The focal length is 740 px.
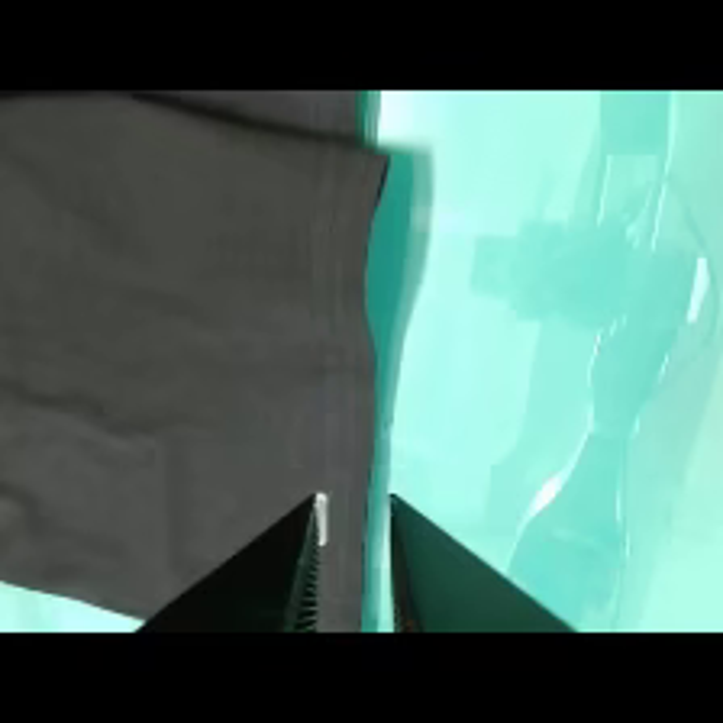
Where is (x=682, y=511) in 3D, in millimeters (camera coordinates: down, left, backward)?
(41, -137, -276)

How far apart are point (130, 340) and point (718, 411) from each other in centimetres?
23.2

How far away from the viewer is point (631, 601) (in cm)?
29.5

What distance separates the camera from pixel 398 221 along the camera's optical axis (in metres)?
0.272

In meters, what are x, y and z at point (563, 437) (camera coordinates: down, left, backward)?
(0.013, -0.094, -0.280)

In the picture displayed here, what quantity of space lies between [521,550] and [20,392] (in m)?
0.237

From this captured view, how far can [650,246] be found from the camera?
24.9 centimetres

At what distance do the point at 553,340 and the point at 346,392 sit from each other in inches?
3.22

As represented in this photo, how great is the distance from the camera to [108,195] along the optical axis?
11.89 inches

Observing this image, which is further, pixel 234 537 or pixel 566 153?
pixel 234 537

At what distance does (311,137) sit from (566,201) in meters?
0.093

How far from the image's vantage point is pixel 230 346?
309mm

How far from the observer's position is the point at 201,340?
31.2 centimetres

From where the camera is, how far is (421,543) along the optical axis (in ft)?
0.465

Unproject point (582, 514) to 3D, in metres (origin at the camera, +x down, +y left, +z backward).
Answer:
(0.044, -0.104, -0.288)

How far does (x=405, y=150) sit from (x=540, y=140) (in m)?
0.046

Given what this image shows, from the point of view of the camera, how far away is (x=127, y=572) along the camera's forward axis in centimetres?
36.4

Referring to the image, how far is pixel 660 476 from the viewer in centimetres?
27.4

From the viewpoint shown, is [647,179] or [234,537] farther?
[234,537]

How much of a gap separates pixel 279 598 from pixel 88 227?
0.782 feet
